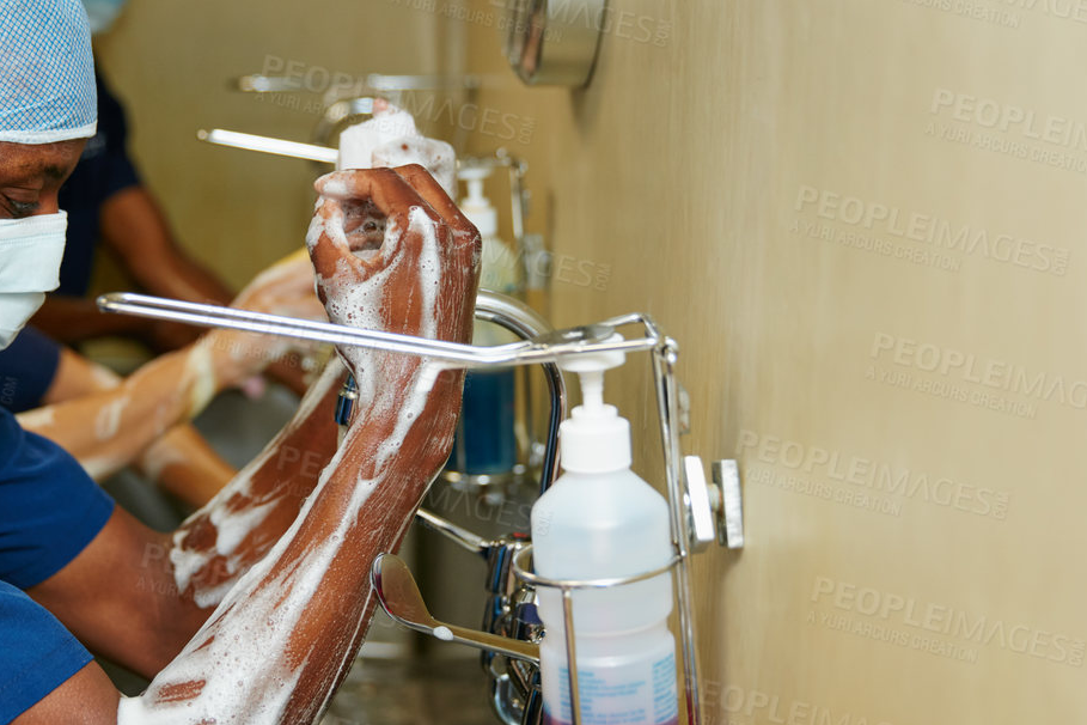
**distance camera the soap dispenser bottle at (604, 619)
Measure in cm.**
92.3 centimeters

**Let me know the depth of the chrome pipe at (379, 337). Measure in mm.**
912 millimeters

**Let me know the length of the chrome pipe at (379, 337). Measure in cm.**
27.6 centimeters

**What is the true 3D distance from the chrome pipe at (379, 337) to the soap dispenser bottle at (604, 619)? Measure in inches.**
7.0 inches

